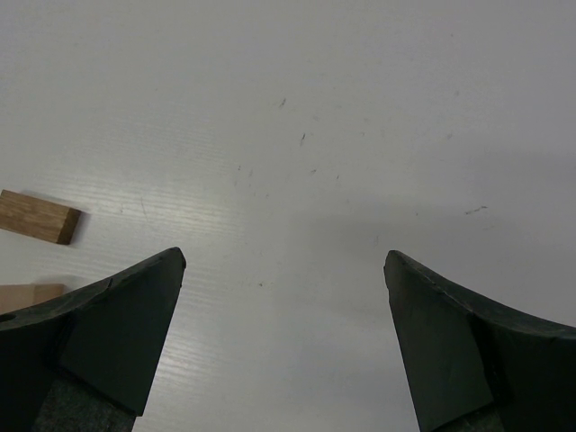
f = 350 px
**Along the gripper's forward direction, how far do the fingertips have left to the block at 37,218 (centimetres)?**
8.9 centimeters more.

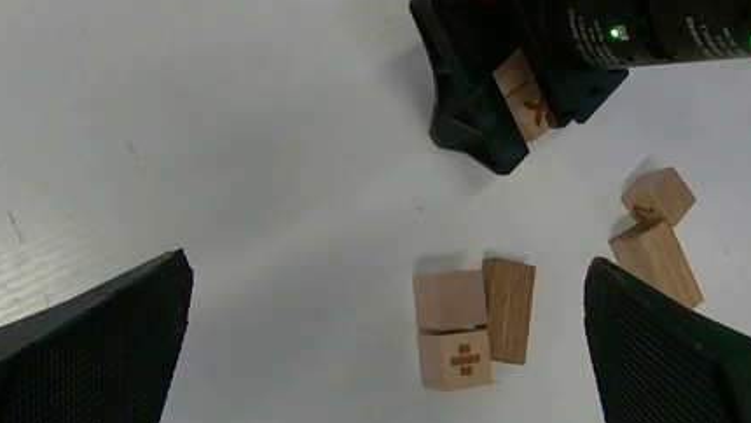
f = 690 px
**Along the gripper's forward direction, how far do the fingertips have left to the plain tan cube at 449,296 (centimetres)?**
11.2 centimeters more.

